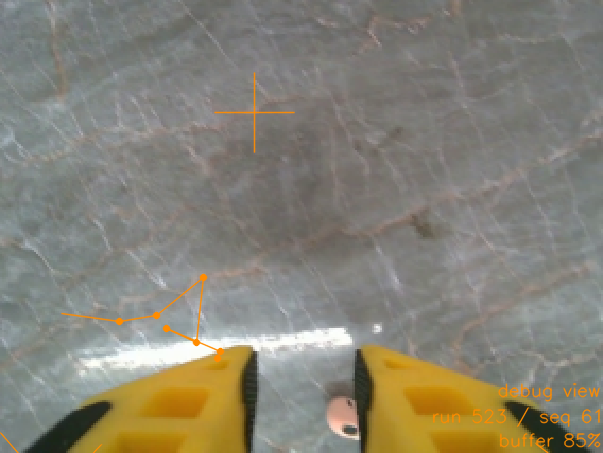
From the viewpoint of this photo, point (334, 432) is 5.6 inches away.
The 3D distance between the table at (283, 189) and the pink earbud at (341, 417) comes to 3.6 inches.
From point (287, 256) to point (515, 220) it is 3.6 inches.
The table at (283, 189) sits 5.3 inches from the camera.
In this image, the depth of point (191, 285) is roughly 5.5 inches.
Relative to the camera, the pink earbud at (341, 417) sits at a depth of 5.6 inches.
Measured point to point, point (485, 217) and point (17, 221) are 6.8 inches apart.
